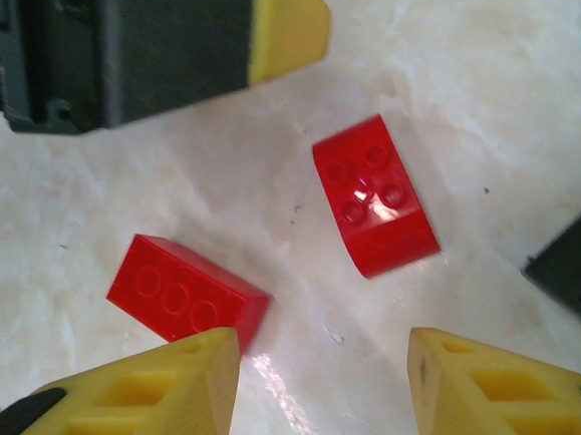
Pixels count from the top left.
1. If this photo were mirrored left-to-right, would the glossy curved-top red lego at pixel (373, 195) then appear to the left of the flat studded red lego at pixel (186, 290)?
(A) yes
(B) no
(A)
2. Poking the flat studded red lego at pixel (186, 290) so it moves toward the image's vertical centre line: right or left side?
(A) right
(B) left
(B)
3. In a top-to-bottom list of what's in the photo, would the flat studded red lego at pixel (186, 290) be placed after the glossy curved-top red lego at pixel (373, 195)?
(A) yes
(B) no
(A)
